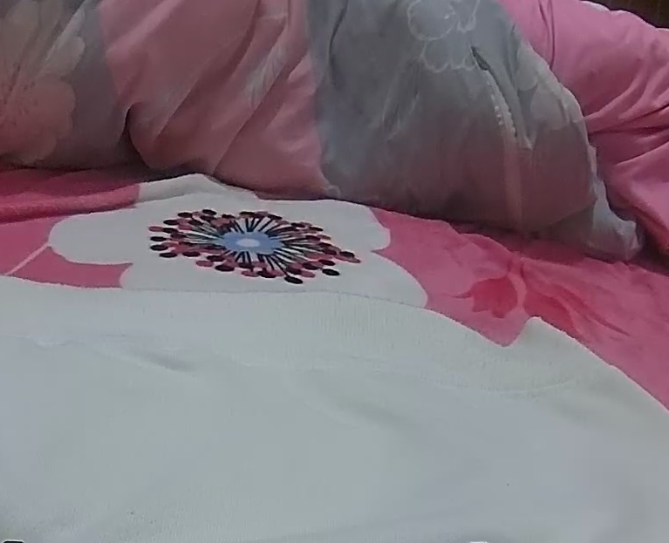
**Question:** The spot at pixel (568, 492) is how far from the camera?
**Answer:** The depth of the spot at pixel (568, 492) is 18.3 cm.

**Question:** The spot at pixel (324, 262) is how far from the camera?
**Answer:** The depth of the spot at pixel (324, 262) is 41.7 cm.

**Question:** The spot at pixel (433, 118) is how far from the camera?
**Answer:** The depth of the spot at pixel (433, 118) is 51.2 cm.

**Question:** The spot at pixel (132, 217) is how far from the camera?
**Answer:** The depth of the spot at pixel (132, 217) is 43.9 cm.

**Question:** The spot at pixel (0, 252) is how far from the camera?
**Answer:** The depth of the spot at pixel (0, 252) is 34.9 cm.

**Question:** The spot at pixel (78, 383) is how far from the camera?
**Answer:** The depth of the spot at pixel (78, 383) is 19.6 cm.

